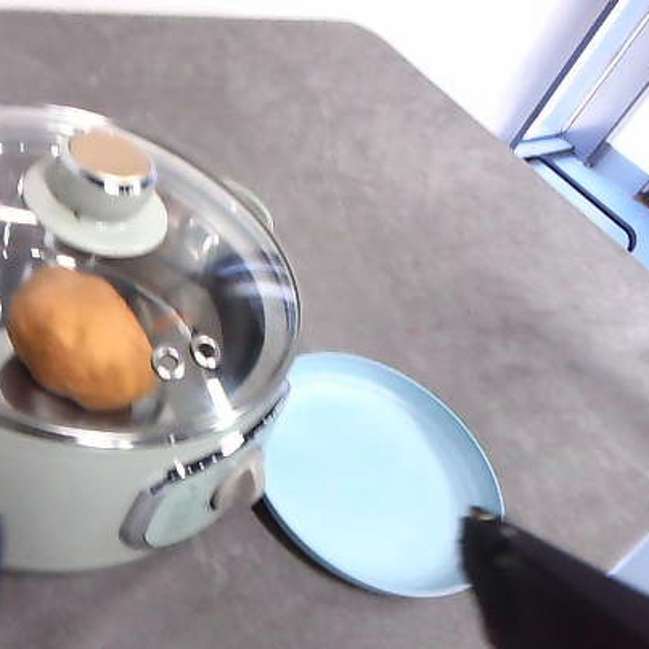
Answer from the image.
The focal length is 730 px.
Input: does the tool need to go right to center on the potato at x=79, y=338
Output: No
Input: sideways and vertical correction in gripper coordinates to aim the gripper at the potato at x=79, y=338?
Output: 83 mm left, 40 mm down
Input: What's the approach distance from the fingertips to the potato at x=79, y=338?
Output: Roughly 257 mm
